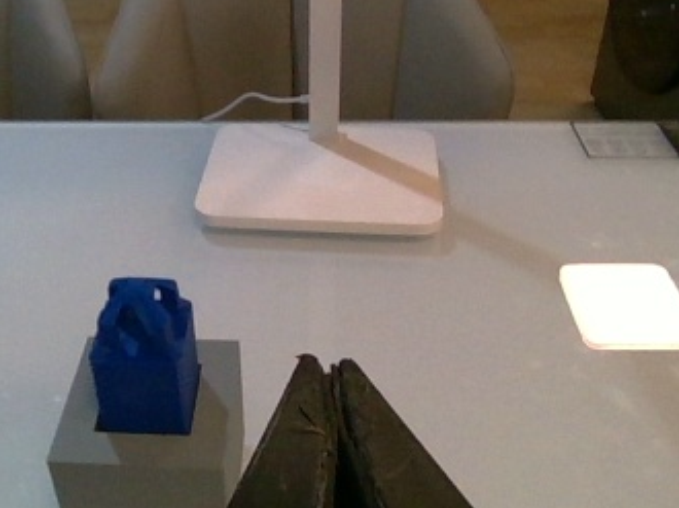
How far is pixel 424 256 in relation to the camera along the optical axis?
0.691 meters

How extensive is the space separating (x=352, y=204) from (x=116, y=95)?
1.143 feet

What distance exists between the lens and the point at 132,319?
38.1 cm

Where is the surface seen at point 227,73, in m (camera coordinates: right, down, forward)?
(-0.136, -0.220, 0.977)

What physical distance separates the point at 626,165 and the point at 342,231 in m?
0.311

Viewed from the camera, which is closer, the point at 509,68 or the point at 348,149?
the point at 348,149

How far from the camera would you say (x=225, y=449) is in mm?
414

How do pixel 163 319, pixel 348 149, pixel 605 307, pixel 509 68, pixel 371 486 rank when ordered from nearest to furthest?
pixel 371 486, pixel 163 319, pixel 605 307, pixel 348 149, pixel 509 68

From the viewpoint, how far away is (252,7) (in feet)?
3.165

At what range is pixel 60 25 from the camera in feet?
3.028

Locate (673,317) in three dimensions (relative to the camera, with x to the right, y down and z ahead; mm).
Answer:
(247, 46, 638)

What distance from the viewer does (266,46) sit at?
38.84 inches

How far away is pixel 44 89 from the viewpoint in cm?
93.2

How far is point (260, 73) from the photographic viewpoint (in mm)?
995

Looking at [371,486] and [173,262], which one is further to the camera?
[173,262]

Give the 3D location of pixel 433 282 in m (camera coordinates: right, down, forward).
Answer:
(0.073, 0.022, 0.663)

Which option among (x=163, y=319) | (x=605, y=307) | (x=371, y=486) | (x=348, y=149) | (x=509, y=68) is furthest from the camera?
(x=509, y=68)

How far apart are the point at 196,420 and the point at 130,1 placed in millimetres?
633

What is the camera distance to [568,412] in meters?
0.557

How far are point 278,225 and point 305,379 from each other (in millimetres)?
599

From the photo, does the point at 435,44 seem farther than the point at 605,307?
Yes

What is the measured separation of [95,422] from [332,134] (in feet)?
1.412

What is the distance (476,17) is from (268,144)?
12.63 inches
